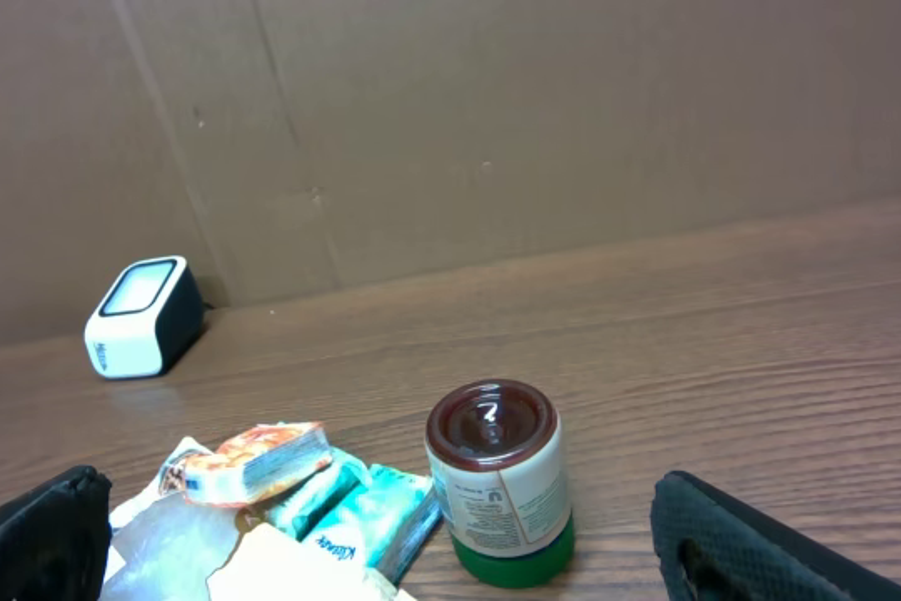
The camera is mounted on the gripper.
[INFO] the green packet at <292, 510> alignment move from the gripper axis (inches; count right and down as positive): [-2.2, 6.2]
